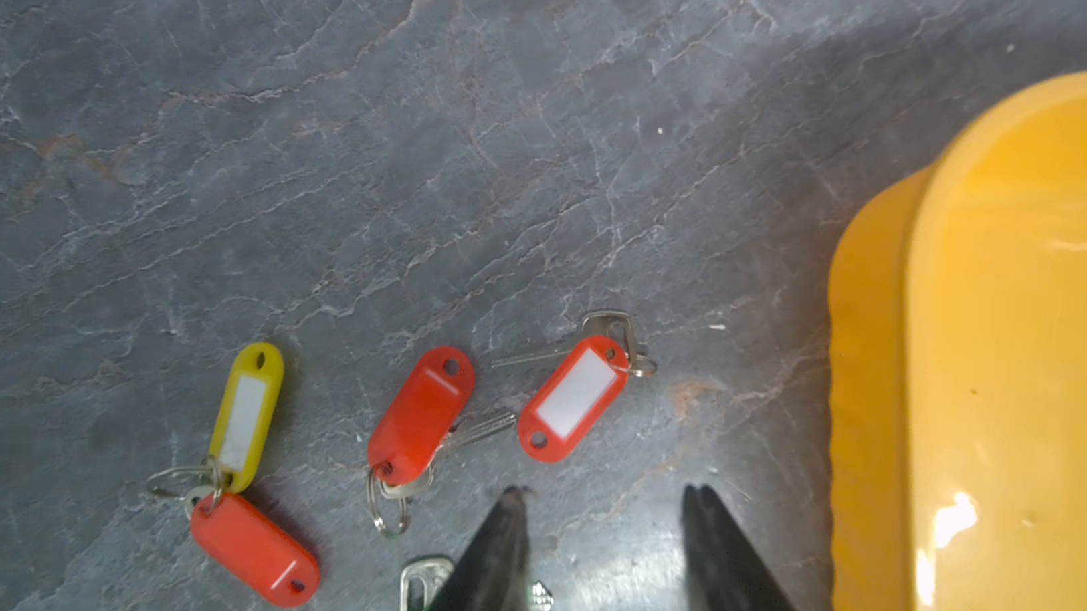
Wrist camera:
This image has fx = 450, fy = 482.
How far back from the lens is the yellow-tagged key at (254, 382), in centimetres? 16.0cm
Looking at this photo, what's the depth of the red-tagged key at (588, 382), in centimetres? 16.0cm
Is the width of the red tag at (437, 390) above 1.2cm? yes
Would the red-tagged key at (588, 382) go between two walls 1cm apart? no
Whats the length of the red-tagged key at (588, 382)
Answer in centimetres. 4.9cm
Let me know the depth of the red tag at (437, 390). Answer in centimetres. 16.2cm
